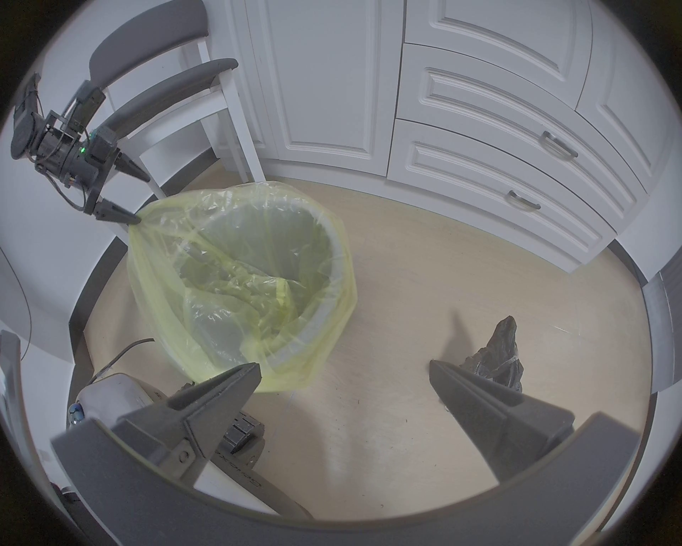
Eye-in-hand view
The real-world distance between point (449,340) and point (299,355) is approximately 35.7 cm.
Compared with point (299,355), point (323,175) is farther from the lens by 46.8 cm.
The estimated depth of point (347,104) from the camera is 36.9 cm.
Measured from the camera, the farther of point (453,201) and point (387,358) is point (453,201).
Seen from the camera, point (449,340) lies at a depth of 35.6 cm.
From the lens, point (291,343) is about 14.1 cm away.
